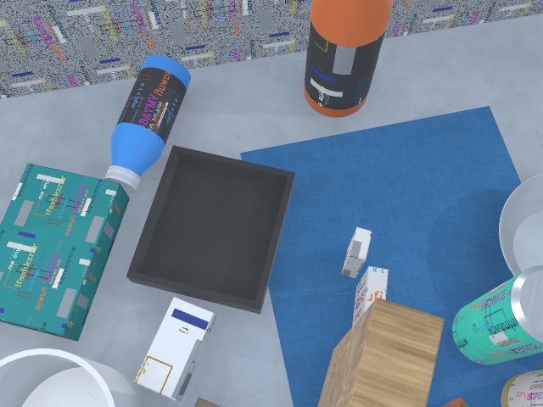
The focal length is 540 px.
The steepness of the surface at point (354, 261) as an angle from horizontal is 90 degrees.
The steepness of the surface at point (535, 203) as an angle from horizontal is 51 degrees.
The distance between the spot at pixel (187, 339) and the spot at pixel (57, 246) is 0.14 m.
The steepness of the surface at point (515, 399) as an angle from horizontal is 90 degrees.
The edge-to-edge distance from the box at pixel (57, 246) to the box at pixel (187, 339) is 0.07 m.
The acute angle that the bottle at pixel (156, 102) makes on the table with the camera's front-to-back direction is 17 degrees.
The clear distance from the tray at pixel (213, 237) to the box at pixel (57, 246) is 0.03 m.
